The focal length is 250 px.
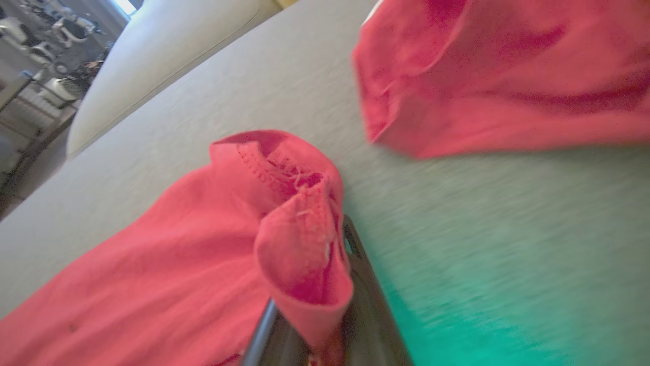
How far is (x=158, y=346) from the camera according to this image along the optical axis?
0.316 feet

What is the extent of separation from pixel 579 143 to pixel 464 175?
0.035m

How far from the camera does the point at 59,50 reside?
7.575 feet

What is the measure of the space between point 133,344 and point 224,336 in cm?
4.5

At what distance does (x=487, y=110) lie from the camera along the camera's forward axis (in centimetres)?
9.5

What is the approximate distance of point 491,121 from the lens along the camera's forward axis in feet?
0.308

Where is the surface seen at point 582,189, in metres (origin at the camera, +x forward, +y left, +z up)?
(0.080, -0.086, 0.004)

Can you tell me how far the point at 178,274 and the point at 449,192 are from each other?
0.123 metres

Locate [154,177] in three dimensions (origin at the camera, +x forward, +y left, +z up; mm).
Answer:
(176, 121, 19)

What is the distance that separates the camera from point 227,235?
0.109 m

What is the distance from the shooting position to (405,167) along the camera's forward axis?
0.351 ft

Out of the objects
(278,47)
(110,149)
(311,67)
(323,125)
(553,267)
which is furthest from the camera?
(110,149)

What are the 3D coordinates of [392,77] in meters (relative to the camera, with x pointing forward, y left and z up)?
(0.103, -0.028, 0.052)

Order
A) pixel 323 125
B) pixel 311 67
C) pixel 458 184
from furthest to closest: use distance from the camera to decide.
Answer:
pixel 311 67 → pixel 323 125 → pixel 458 184

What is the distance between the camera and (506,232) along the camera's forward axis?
0.084 metres

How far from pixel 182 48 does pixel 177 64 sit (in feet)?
0.109

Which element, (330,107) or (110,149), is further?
(110,149)

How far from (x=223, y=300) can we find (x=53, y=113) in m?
3.683

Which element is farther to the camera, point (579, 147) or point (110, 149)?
point (110, 149)

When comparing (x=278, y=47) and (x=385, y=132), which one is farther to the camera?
(x=278, y=47)

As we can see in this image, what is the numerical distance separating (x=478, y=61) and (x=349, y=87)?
7.0cm

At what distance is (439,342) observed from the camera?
78mm

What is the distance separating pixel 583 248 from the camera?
0.074 metres
